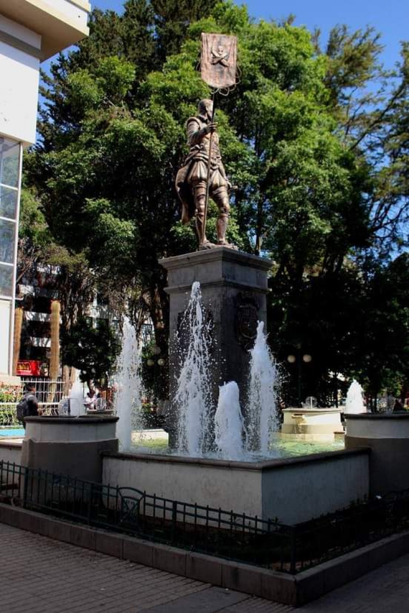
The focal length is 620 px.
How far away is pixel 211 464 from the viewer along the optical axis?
7414 mm

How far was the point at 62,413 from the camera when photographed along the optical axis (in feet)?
66.0

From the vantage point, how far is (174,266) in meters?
11.7

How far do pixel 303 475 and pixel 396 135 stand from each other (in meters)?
24.2

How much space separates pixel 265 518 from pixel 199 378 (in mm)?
4064

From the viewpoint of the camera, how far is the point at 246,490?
7.07 m

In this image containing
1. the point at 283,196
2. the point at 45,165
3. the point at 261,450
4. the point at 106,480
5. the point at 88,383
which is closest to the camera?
the point at 106,480

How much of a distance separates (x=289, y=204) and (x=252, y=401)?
14.1 meters

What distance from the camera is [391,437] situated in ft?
30.3

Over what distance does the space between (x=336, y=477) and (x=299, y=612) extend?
3.30 metres

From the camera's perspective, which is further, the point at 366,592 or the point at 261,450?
the point at 261,450

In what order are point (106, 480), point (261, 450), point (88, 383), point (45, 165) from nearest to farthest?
point (106, 480)
point (261, 450)
point (45, 165)
point (88, 383)

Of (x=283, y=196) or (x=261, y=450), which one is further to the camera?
(x=283, y=196)

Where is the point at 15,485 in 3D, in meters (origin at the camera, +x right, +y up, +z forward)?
(-2.95, -2.79, 9.70)

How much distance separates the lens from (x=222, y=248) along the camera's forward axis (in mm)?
10820

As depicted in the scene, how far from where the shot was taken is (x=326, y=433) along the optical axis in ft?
51.9

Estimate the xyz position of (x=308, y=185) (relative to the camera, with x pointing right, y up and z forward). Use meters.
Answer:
(4.00, 4.67, 23.95)

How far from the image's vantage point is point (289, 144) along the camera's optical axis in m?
24.1

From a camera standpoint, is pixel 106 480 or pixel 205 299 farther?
pixel 205 299

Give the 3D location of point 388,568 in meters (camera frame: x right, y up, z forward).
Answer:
(1.92, -2.74, 6.50)

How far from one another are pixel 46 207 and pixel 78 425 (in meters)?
20.6

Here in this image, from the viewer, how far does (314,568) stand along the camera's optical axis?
19.0ft

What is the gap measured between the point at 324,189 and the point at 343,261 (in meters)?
7.19
